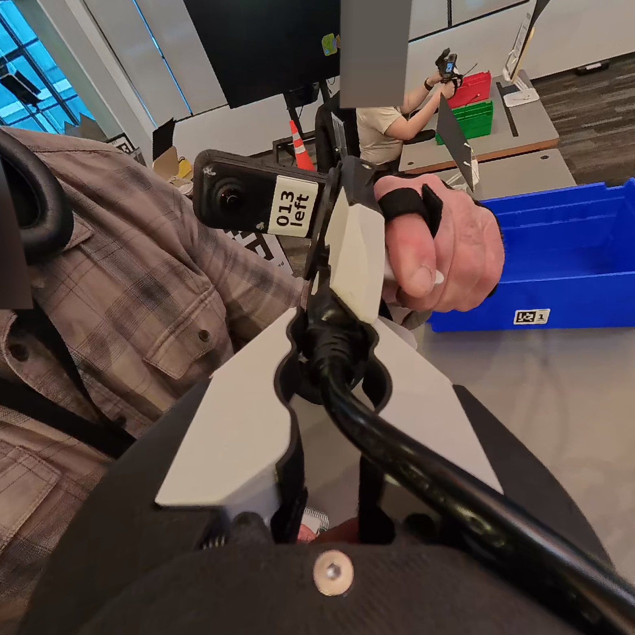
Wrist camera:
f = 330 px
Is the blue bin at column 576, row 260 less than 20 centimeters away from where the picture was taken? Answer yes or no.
no
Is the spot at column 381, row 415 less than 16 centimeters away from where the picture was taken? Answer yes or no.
yes
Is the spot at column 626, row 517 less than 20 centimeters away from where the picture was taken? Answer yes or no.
no
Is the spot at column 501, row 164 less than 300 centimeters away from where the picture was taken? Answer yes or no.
yes
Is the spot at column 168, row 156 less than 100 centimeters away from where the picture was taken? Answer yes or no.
no
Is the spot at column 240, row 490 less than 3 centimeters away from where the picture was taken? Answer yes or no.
no
